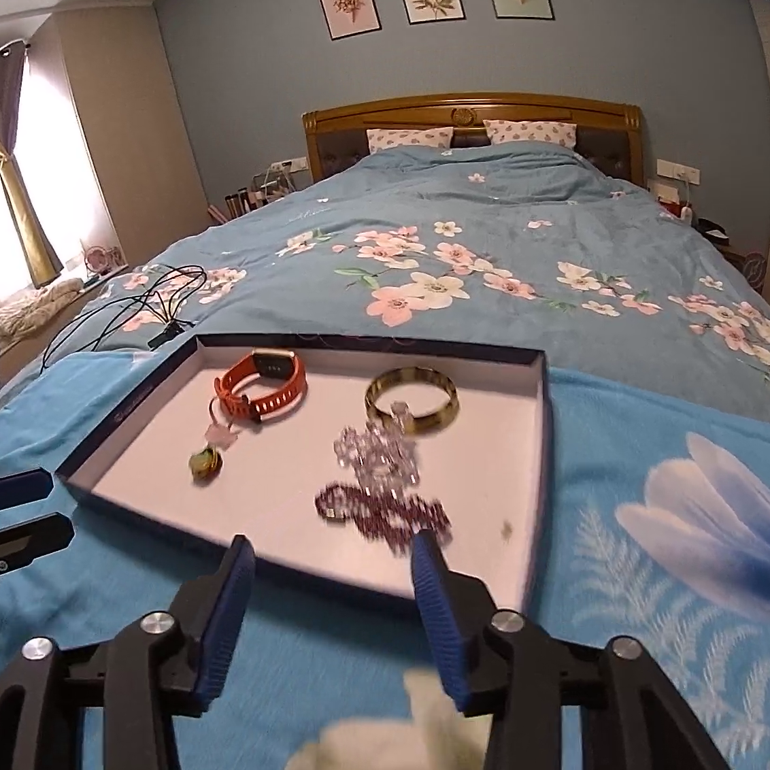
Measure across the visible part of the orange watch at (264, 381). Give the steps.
True size ≈ 6.6 cm
Edges: (222, 407), (300, 360)
Size in the image = √((300 − 222)² + (407 − 360)²) = 91 px
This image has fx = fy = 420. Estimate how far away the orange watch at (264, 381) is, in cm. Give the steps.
Distance from the camera = focal length × true size / size in the image = 420 × 6.6 / 91 = 30.5 cm
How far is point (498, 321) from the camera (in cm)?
46.5
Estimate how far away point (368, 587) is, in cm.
15.3
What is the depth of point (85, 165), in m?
1.727
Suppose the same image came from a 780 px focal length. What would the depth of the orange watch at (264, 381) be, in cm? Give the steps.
Distance from the camera = focal length × true size / size in the image = 780 × 6.6 / 91 = 56.6 cm
